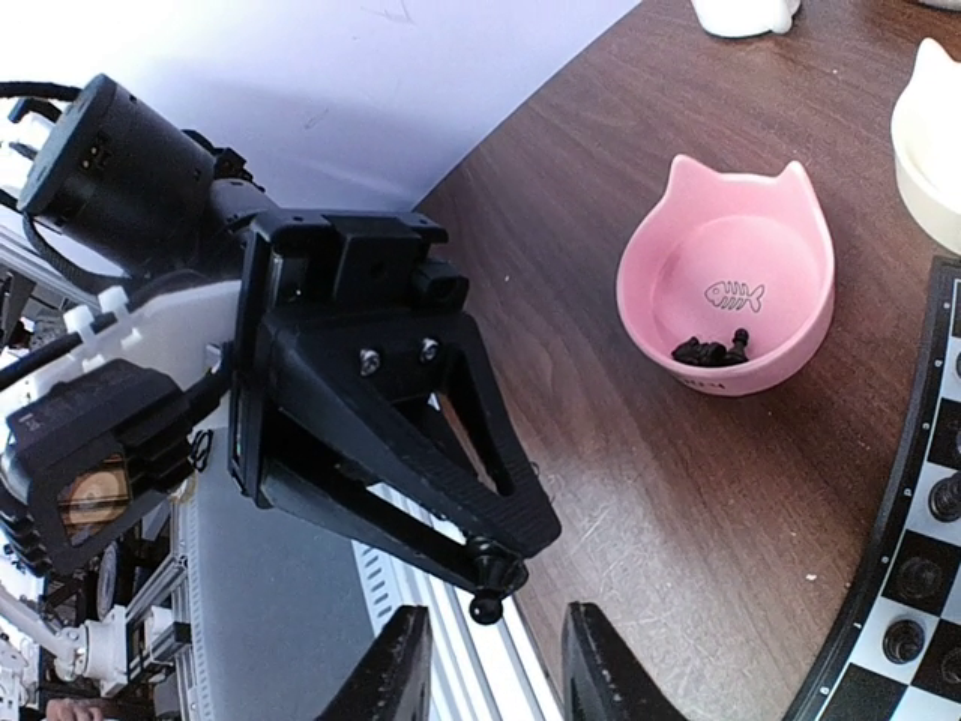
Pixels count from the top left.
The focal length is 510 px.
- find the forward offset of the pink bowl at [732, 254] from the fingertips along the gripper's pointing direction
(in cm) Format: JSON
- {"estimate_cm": 22.0}
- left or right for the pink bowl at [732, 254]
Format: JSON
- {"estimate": "right"}
